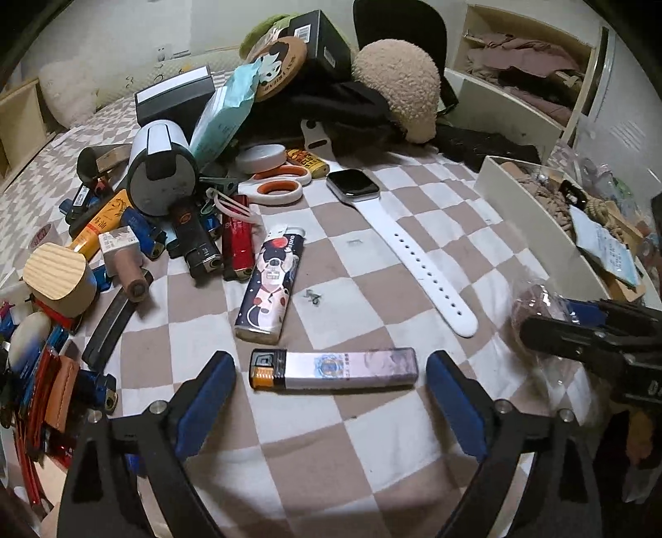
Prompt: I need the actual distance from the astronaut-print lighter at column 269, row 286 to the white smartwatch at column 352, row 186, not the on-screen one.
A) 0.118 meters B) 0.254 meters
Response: A)

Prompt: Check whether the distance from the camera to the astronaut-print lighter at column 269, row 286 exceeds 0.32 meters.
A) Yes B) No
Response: B)

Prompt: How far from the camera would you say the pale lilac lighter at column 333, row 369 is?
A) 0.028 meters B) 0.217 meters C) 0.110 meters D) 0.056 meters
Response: C)

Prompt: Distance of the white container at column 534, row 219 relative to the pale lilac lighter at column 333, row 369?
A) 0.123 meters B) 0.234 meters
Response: B)

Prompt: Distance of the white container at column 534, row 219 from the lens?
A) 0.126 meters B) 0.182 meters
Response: B)

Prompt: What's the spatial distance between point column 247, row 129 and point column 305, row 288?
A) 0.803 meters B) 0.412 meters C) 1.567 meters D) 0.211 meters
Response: D)

